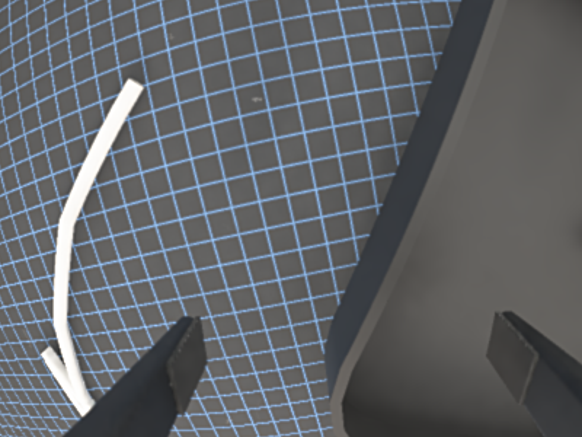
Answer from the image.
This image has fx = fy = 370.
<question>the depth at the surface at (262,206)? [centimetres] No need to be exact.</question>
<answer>14 cm</answer>
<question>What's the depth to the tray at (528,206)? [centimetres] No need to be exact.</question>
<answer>13 cm</answer>
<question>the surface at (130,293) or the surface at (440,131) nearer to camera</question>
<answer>the surface at (440,131)</answer>
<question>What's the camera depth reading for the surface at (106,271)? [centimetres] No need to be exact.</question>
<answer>14 cm</answer>
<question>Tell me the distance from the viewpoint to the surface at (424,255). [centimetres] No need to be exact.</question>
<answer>14 cm</answer>
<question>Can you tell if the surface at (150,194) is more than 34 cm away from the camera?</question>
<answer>no</answer>
